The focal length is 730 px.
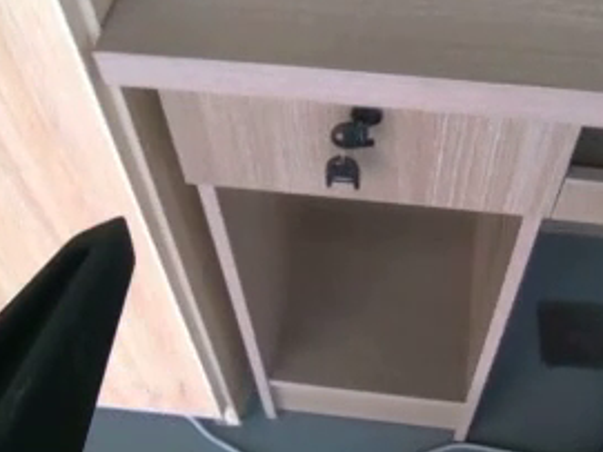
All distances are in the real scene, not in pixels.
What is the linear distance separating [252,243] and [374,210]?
0.35 metres

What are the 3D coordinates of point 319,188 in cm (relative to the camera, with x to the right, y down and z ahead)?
(1.3, -2.7, 53.6)

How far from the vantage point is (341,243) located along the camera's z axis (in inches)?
39.36

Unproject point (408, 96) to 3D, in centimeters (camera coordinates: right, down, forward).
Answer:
(6.4, -7.7, 44.2)

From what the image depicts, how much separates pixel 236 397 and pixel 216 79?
0.53 m

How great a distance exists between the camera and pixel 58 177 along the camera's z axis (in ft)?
1.77

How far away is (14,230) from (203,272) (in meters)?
0.17

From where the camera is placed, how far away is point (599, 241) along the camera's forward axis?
1142 millimetres

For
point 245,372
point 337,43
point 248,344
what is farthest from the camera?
point 245,372

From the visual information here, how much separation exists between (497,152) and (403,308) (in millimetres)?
480

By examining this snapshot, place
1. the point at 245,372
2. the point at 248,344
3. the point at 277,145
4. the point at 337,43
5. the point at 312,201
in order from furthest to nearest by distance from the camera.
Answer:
1. the point at 312,201
2. the point at 245,372
3. the point at 248,344
4. the point at 277,145
5. the point at 337,43

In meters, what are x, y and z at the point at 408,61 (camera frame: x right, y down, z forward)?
(0.063, -0.097, 0.436)

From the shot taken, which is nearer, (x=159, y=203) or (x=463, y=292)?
(x=159, y=203)

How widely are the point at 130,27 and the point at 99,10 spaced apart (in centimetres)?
2.0

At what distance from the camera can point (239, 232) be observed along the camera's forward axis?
668 mm

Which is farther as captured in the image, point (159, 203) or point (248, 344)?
point (248, 344)

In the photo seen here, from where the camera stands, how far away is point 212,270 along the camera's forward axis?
0.70 m

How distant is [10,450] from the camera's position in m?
0.09

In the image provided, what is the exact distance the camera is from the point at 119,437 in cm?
95.5

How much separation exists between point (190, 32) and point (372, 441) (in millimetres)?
654

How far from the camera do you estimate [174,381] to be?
79.6 cm

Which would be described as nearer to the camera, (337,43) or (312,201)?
(337,43)

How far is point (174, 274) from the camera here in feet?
2.05
